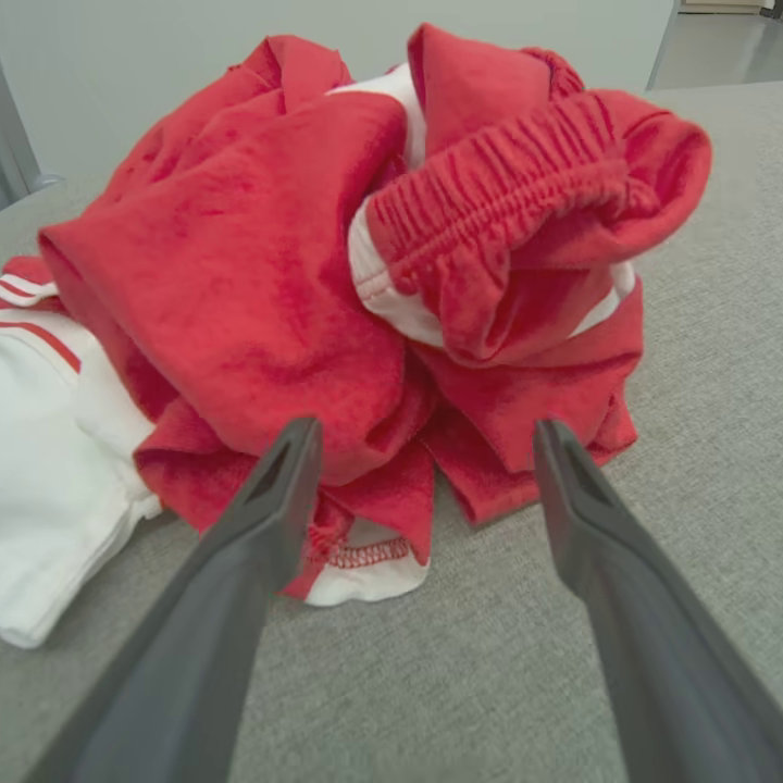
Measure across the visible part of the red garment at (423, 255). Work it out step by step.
Actual size ≈ 15.4 cm
Endpoints: (147, 416), (668, 114)
Size in pixels = √((668 − 147)² + (416 − 114)²) = 602 px
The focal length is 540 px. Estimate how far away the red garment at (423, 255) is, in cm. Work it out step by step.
Depth = focal length × actual size / size in pixels = 540 × 15.4 / 602 = 13.8 cm
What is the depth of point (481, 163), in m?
0.104
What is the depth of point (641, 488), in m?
0.175
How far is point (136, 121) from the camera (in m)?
0.581
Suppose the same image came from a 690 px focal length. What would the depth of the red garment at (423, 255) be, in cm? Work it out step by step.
Depth = focal length × actual size / size in pixels = 690 × 15.4 / 602 = 17.7 cm
